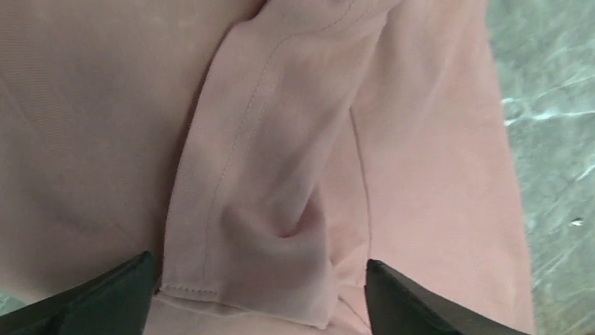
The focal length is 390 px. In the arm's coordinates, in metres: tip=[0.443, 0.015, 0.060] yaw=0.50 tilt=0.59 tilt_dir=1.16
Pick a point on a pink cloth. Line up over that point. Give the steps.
Pink cloth: at (268, 247)
Going straight down, the gripper lands at: (236, 237)
Gap right in the image ~ 0.012 m
Gap up in the image ~ -0.005 m
Image right, in the arm's axes = (cos(yaw), sin(yaw)) = (cos(0.50), sin(0.50)) = (0.878, 0.479)
Image up, in the arm's axes = (-sin(yaw), cos(yaw)) = (-0.479, 0.878)
Move = gap right * image right + gap up * image up = 0.012 * (0.878, 0.479) + (-0.005) * (-0.479, 0.878) = (0.013, 0.001) m
Goal = tip + move = (0.443, 0.015) + (0.013, 0.001) = (0.456, 0.016) m
Length of the move = sqrt(0.013**2 + 0.001**2) = 0.013 m
Lined up before the move (within 0.02 m)? 0.013 < 0.02, so yes
